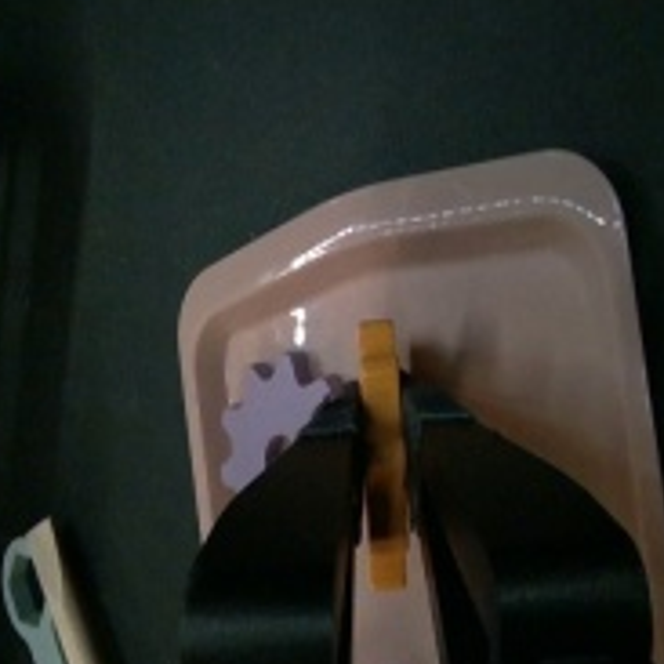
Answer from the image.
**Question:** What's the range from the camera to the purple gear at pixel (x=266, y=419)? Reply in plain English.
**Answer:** Roughly 19.7 cm from the viewpoint.

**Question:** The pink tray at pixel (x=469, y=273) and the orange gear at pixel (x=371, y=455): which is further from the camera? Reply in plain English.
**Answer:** I'd go with the pink tray.

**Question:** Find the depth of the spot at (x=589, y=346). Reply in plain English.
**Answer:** 14.3 cm, roughly.

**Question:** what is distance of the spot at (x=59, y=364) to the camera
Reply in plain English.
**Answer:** The camera is 27.0 cm from the spot at (x=59, y=364).

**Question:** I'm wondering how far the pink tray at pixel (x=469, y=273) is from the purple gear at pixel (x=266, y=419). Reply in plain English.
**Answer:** Just about 8.0 cm.

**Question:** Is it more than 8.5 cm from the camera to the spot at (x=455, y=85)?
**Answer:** Yes.

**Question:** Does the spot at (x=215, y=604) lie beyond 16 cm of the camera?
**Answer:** No.

